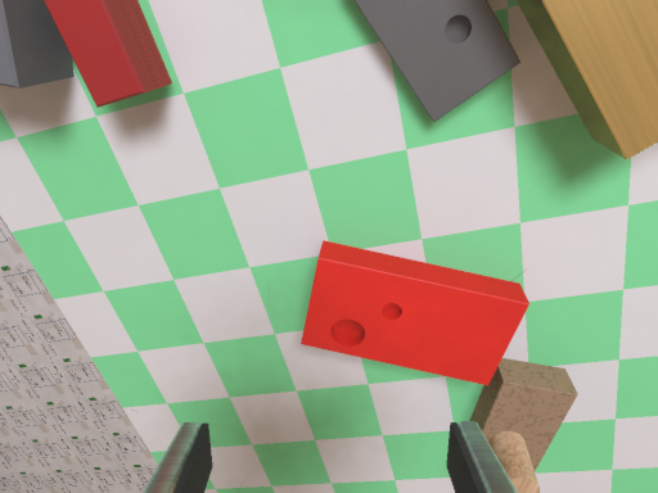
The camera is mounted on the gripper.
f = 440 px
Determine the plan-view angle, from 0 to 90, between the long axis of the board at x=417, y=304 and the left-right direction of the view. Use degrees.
11°
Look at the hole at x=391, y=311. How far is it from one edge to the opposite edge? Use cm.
1.0 centimetres
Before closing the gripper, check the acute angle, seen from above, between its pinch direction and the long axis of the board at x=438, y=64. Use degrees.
52°
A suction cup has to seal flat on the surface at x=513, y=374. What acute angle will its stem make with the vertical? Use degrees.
90°
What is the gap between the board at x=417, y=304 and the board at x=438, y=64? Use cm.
7.1 centimetres
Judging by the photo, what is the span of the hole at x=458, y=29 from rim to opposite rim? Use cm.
1.0 centimetres
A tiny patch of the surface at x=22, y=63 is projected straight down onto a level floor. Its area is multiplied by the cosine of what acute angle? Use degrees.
90°
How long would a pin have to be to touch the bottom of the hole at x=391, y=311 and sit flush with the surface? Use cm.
0.6 centimetres
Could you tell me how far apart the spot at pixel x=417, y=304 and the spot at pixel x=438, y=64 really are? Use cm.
11.0 centimetres
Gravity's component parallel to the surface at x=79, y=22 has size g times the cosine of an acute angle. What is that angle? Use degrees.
90°
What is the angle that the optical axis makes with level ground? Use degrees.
61°
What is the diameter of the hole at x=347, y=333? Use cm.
1.8 centimetres
